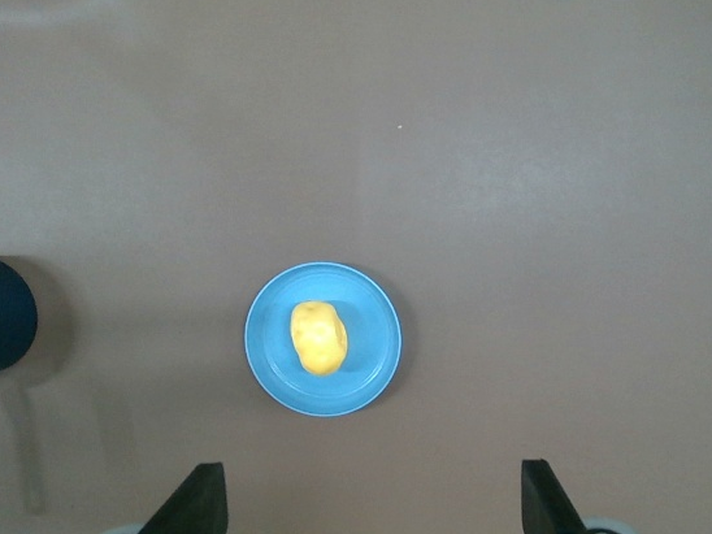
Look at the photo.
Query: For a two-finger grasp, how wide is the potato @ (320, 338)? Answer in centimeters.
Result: 6.6
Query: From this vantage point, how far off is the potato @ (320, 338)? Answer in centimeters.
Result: 59.7
